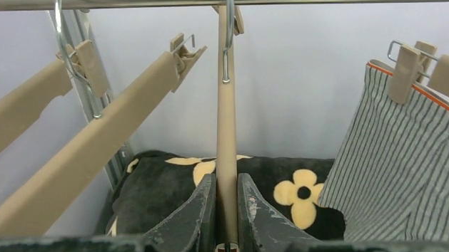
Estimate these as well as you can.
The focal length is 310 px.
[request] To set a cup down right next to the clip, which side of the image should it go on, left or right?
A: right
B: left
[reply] A
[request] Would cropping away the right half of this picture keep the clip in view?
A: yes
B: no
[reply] B
